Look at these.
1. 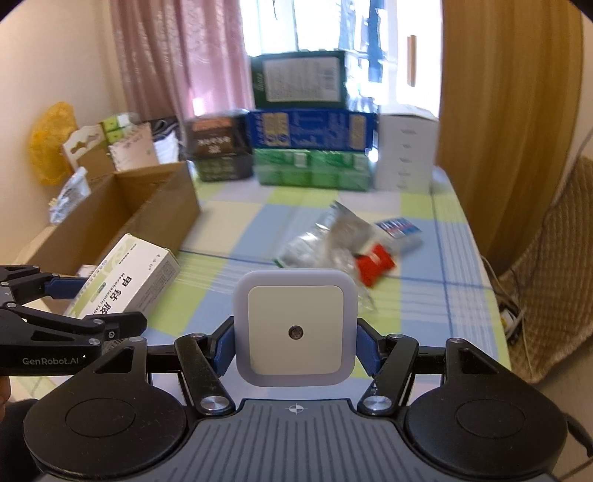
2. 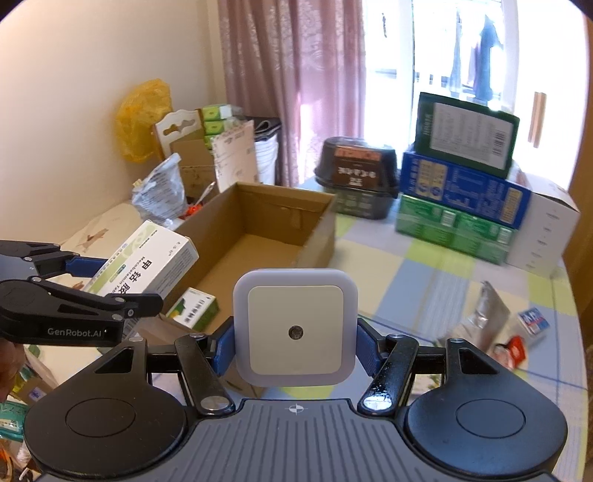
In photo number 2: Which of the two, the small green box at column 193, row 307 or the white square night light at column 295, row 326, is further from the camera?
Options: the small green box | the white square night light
the small green box
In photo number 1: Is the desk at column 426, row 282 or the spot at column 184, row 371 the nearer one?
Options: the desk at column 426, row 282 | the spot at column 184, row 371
the spot at column 184, row 371
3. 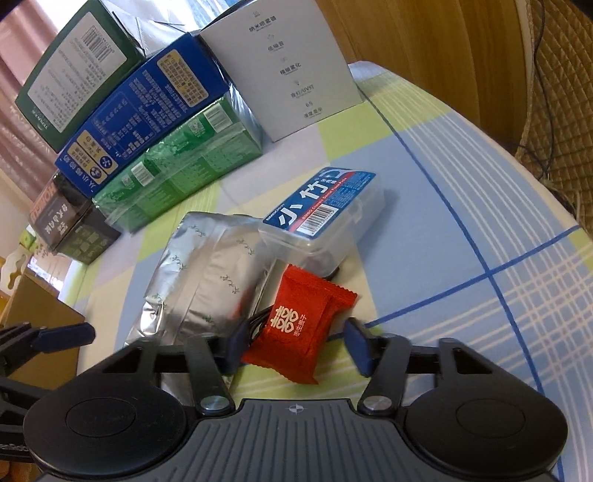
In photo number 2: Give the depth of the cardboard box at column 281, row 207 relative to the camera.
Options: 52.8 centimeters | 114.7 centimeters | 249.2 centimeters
52.8 centimeters
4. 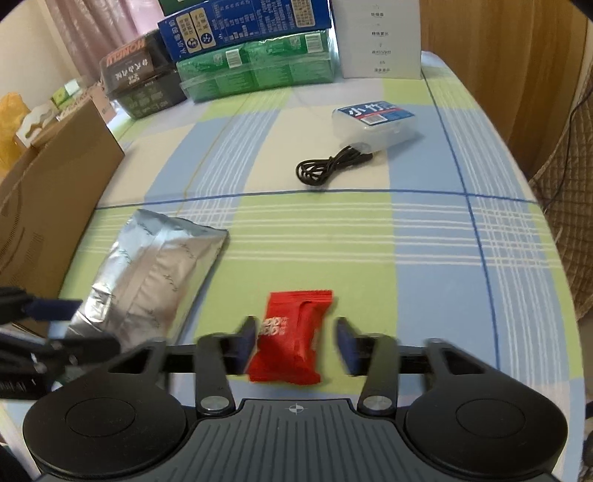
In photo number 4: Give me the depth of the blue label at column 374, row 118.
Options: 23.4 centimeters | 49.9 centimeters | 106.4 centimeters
23.4 centimeters
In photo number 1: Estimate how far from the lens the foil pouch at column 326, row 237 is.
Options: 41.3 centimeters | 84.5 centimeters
41.3 centimeters
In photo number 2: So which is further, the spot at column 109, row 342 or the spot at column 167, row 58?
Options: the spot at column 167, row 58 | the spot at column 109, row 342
the spot at column 167, row 58
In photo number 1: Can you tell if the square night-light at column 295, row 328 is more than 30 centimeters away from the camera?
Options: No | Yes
No
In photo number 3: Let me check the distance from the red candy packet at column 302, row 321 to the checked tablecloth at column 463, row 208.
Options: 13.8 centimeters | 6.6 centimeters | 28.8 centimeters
13.8 centimeters
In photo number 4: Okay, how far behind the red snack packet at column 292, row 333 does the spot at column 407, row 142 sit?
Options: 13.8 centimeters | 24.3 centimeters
13.8 centimeters
